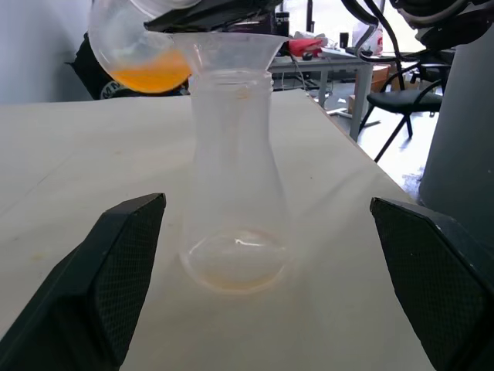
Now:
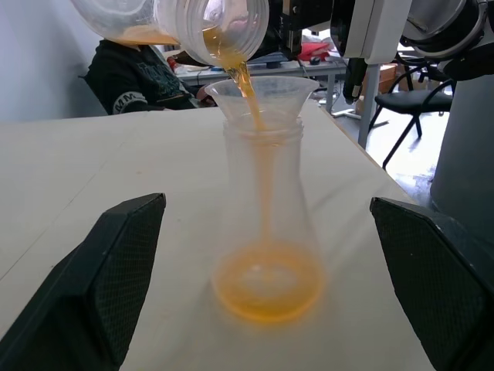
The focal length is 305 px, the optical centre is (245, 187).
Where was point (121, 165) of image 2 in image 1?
[101, 147]
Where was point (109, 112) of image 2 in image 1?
[96, 100]
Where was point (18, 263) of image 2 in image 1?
out of view
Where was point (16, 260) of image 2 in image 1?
out of view
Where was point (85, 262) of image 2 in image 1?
on the gripper
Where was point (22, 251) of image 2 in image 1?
out of view
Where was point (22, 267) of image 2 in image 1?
out of view
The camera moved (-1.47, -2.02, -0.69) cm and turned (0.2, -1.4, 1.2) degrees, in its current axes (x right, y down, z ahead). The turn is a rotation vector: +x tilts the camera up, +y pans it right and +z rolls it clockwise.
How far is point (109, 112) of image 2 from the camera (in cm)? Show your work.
In image 1: (96, 100)
Lens distortion: small
Without the rotation = (96, 100) rotated by (-0.2, 1.4, -1.2) degrees = (104, 105)
Disparity in y = 105 - 112 = -7 px, too small to triangulate
Estimated depth ≈ 92.9 cm
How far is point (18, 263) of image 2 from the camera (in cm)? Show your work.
In image 1: out of view, so can't triangulate
Estimated depth ≈ 26.7 cm
